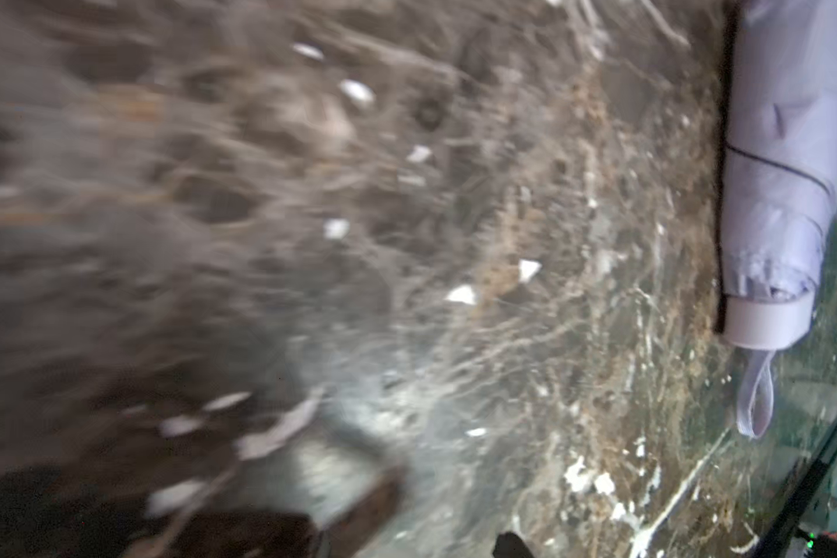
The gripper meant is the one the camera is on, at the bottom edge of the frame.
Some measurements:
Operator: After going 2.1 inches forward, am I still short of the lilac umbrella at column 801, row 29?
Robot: Yes
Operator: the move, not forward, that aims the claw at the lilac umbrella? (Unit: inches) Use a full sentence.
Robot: Depth aside, aligning with the lilac umbrella needs a move of 6.4 inches right and 4.6 inches up.
